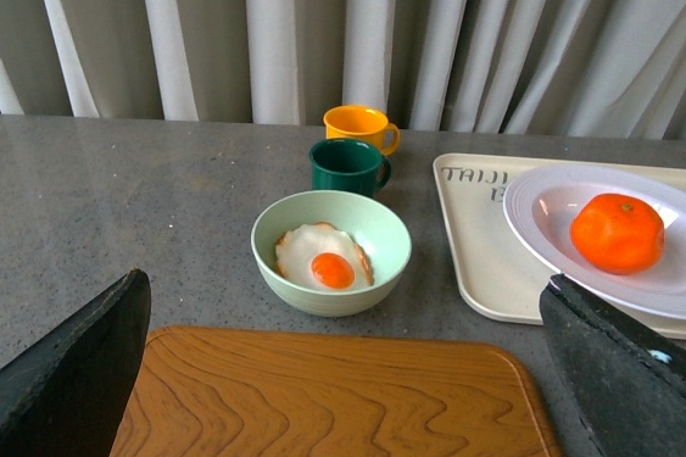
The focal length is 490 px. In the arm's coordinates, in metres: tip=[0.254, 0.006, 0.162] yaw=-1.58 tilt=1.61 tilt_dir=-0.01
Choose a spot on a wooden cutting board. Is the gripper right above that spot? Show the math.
Wooden cutting board: at (223, 397)
Spot straight below the gripper: below the image
Error right in the image: about -0.051 m
Error up in the image: about 0.136 m
Image right, in the arm's axes = (cos(yaw), sin(yaw)) = (cos(-1.58), sin(-1.58)) = (-0.009, -1.000)
Image up, in the arm's axes = (-sin(yaw), cos(yaw)) = (1.000, -0.009)
Move = error right * image right + error up * image up = -0.051 * (-0.009, -1.000) + 0.136 * (1.000, -0.009) = (0.136, 0.050) m
New position = tip + move = (0.254, 0.006) + (0.136, 0.050) = (0.390, 0.056) m
Length of the move = sqrt(0.136^2 + 0.050^2) = 0.145 m
Lined up (within 0.02 m)? 0.145 >= 0.02, so no
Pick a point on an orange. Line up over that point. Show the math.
Orange: at (617, 232)
Spot straight below the gripper: below the image
Error right in the image: about 0.269 m
Error up in the image: about 0.265 m
Image right, in the arm's axes = (cos(yaw), sin(yaw)) = (cos(-1.58), sin(-1.58)) = (-0.009, -1.000)
Image up, in the arm's axes = (-sin(yaw), cos(yaw)) = (1.000, -0.009)
Move = error right * image right + error up * image up = 0.269 * (-0.009, -1.000) + 0.265 * (1.000, -0.009) = (0.263, -0.271) m
New position = tip + move = (0.254, 0.006) + (0.263, -0.271) = (0.517, -0.265) m
Length of the move = sqrt(0.263^2 + (-0.271)^2) = 0.378 m
Lined up before the move (within 0.02 m)? 0.378 >= 0.02, so no
